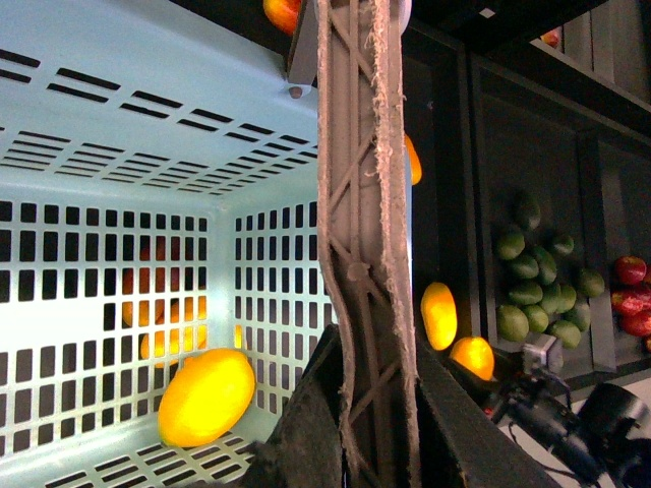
**the lemon located at (206, 398), width
A rough figure will do.**
~7 cm.

**The handle located at (361, 202) or the lemon located at (206, 398), farther from camera?**
The lemon.

**Determine the distance from the lemon located at (206, 398) to the handle located at (361, 202). A rough figure will do.**
~30 cm.

